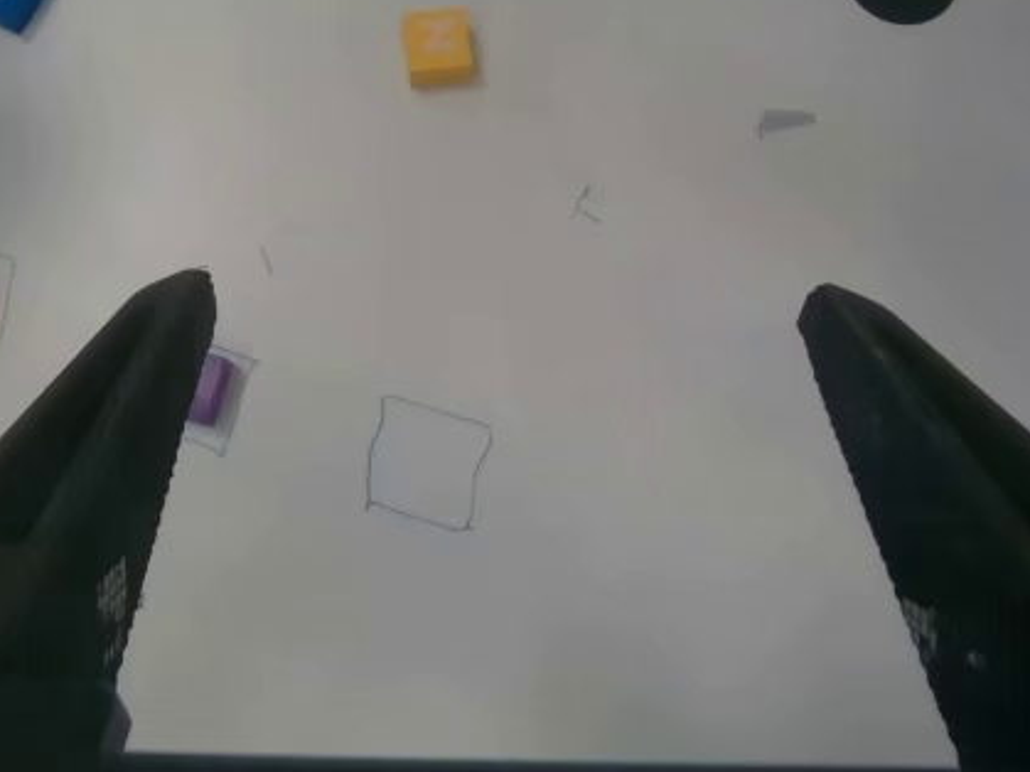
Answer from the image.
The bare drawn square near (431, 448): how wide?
~4.7 cm
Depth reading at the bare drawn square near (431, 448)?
~34.9 cm
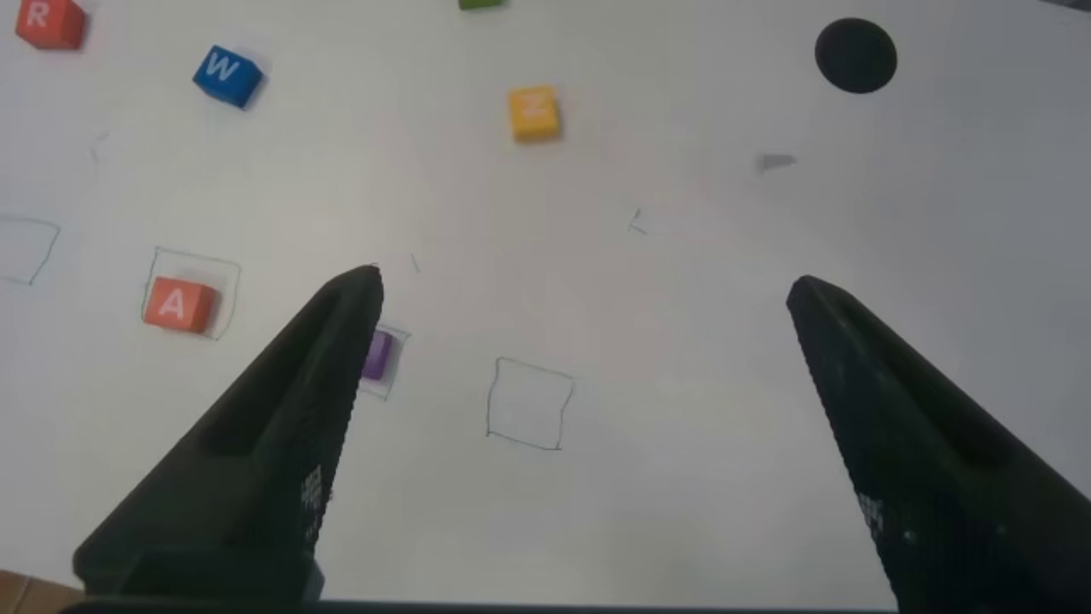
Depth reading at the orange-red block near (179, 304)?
~33.5 cm
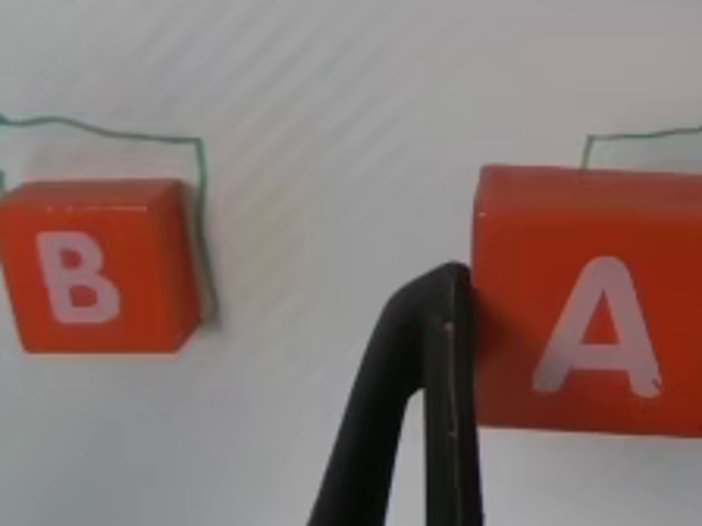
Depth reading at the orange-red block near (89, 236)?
~17.6 cm
